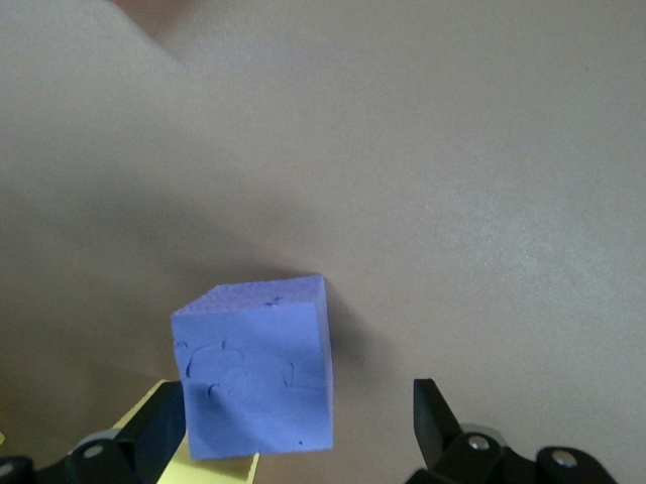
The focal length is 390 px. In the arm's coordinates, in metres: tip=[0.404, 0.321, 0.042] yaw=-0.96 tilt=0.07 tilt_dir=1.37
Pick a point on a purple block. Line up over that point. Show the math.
Purple block: at (256, 373)
Going straight down, the gripper lands at: (299, 385)
Error right in the image ≈ -0.015 m
Error up in the image ≈ 0.010 m
Image right, in the arm's axes = (cos(yaw), sin(yaw)) = (cos(-0.96), sin(-0.96)) = (0.574, -0.819)
Image up, in the arm's axes = (-sin(yaw), cos(yaw)) = (0.819, 0.574)
Move = error right × image right + error up × image up = -0.015 × (0.574, -0.819) + 0.010 × (0.819, 0.574) = (0.000, 0.018) m
Target = tip + move = (0.404, 0.321) + (0.000, 0.018) = (0.404, 0.339) m
Distance to move = √(0.000² + 0.018²) = 0.018 m
Lined up before moving (within 0.02 m)? 0.018 < 0.02, so yes
